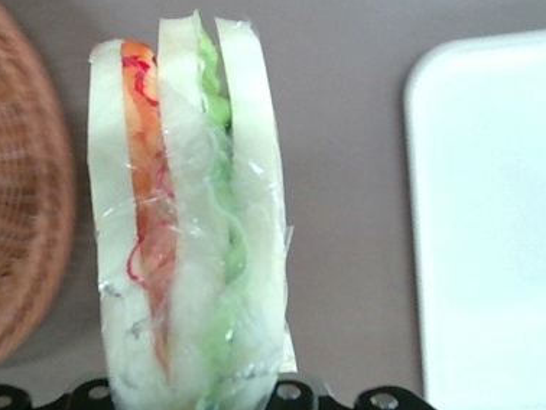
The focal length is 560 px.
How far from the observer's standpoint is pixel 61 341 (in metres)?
0.40

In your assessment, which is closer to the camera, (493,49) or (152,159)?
(152,159)

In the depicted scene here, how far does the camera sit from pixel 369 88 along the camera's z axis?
34.3 cm

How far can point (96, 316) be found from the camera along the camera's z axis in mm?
388

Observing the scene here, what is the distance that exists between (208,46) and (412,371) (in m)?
0.31

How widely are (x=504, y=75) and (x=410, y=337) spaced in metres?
0.18

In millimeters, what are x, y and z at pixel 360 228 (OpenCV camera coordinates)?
(56, 15, 368)

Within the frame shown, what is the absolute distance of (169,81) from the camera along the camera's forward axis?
143 millimetres

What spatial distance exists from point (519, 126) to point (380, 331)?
0.524 feet

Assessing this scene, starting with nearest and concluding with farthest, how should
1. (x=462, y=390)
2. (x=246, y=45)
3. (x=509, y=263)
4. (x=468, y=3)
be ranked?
(x=246, y=45) < (x=468, y=3) < (x=509, y=263) < (x=462, y=390)

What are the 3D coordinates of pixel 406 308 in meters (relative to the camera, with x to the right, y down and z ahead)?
(0.088, 0.068, 0.381)

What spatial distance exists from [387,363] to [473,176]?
5.50 inches

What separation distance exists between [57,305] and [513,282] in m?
0.30

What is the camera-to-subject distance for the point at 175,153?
132 mm

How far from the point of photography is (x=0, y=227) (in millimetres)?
360

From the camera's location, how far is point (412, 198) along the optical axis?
14.15 inches

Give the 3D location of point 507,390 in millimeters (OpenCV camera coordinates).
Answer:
(157, 124, 389)

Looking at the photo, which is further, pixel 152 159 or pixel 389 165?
pixel 389 165

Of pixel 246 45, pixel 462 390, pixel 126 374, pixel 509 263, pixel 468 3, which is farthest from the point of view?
pixel 462 390

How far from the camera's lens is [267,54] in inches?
13.35

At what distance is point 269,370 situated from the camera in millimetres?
115

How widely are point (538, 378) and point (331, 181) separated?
0.19m

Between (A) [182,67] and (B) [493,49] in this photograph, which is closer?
(A) [182,67]
